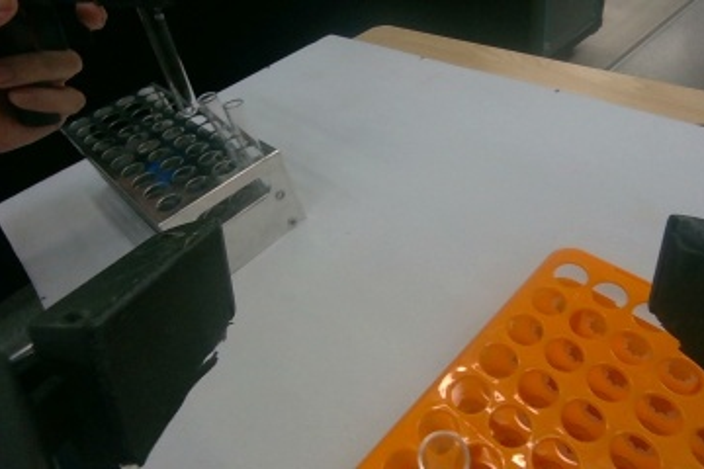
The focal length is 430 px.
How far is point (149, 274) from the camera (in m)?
0.065
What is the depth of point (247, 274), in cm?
34.2
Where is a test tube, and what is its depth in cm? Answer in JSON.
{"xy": [437, 448], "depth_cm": 18.7}
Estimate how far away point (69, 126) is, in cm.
41.3
